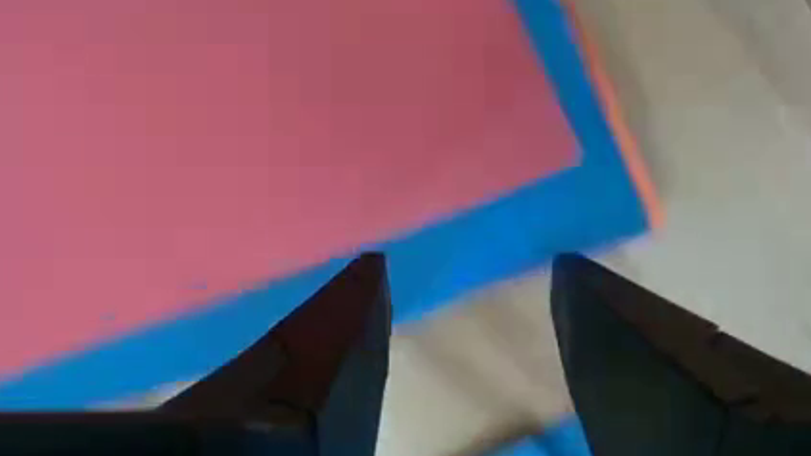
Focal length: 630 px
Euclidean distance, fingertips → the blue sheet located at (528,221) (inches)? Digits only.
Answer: 1.4
